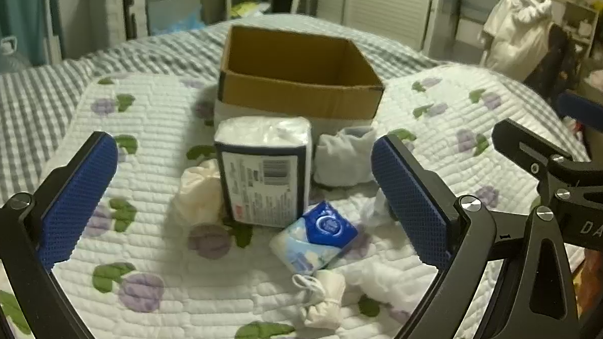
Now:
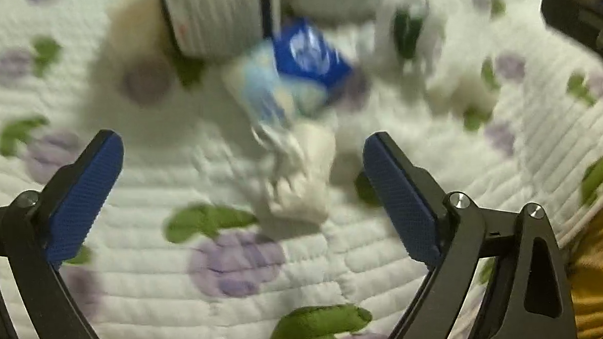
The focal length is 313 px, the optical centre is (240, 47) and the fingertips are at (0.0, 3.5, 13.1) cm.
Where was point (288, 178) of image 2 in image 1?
[315, 305]
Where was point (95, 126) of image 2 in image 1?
[173, 272]
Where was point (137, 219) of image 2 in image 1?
[214, 333]
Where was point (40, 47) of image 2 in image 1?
[117, 208]
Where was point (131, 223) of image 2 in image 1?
[211, 336]
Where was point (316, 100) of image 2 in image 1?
[333, 256]
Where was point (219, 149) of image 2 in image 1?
[268, 288]
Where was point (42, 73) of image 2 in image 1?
[123, 229]
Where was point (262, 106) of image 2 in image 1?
[298, 263]
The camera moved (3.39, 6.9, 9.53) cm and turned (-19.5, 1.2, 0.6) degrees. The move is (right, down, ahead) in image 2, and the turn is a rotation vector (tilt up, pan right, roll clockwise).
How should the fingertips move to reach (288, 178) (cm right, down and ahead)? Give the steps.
Same point in image 1: (315, 305)
Lens distortion: too large to triangulate
Estimated depth ≈ 14.5 cm
Right of the camera ≈ 2.4 cm
Down from the camera ≈ 6.5 cm
Offset = (right, down, depth) − fingertips = (2.4, 6.5, 14.5) − (0.0, 3.5, 13.1) = (2.4, 3.0, 1.4) cm
Would closing now pinch that exact spot? no
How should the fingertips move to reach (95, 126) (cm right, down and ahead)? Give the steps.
Same point in image 1: (173, 272)
Lens distortion: significant, but it mostly cancels in the depth
Without the rotation = (173, 272) rotated by (19.5, -1.2, -0.6) degrees = (179, 139)
Disparity in x = 179 − 95 = 84 px
Pixels from centre = 179 − 240 = -61 px
Depth = (focal length × move right − pixels from centre × move ahead) / disparity = (313 × 3.39 − (-61) × 9.53) / 84 = (1061.07 − (-581.33)) / 84 = 1642.4 / 84 = 19.6 cm
Right of the camera ≈ -10.2 cm
Down from the camera ≈ 5.5 cm
Offset = (right, down, depth) − fingertips = (-10.2, 5.5, 19.6) − (0.0, 3.5, 13.1) = (-10.2, 2.0, 6.5) cm
Would closing now pinch that exact spot? no
